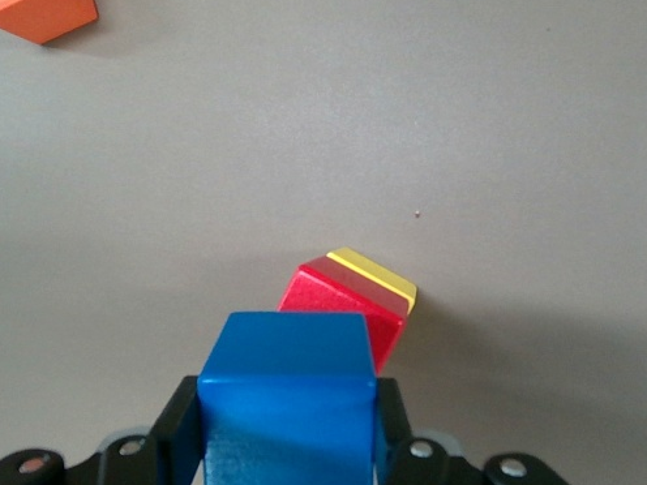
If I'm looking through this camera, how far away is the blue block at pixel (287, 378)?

around 135 mm

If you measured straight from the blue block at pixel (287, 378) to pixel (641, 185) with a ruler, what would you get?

around 232 mm

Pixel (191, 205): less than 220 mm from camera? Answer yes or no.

no

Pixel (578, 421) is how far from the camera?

around 280 mm

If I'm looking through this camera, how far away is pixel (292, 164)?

around 304 mm

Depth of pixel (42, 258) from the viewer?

around 344 mm

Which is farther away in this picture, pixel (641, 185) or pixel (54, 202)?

pixel (54, 202)

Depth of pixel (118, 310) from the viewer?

around 334 mm

